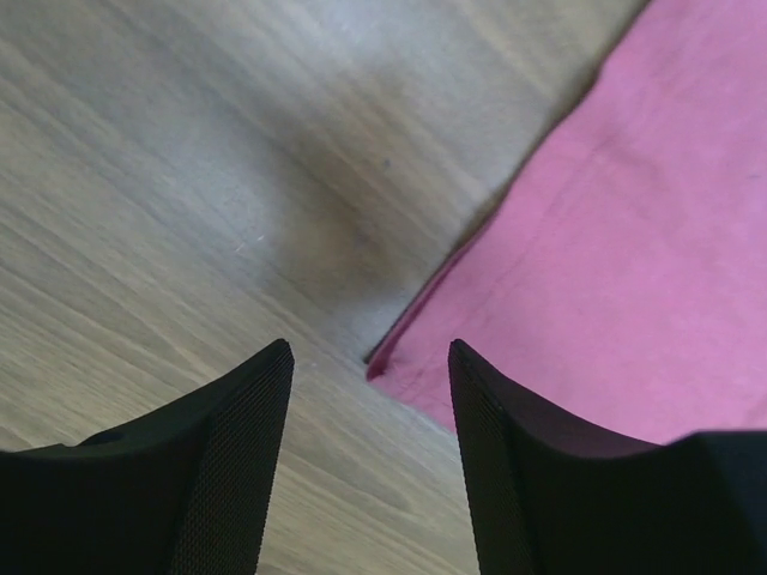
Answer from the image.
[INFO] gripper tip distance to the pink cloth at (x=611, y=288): 0.10 meters
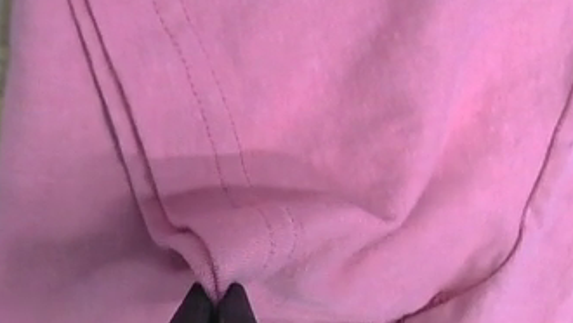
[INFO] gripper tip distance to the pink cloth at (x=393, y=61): 0.08 meters
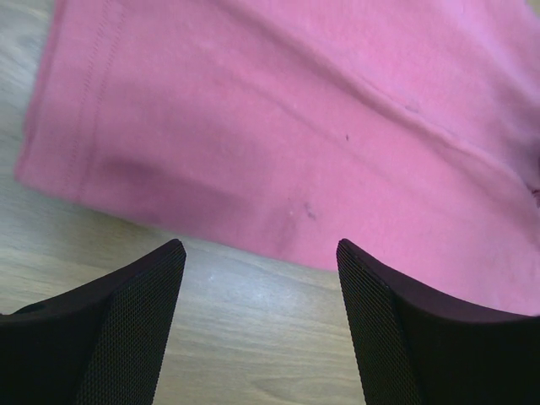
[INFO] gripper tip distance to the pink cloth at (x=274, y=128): 0.08 meters
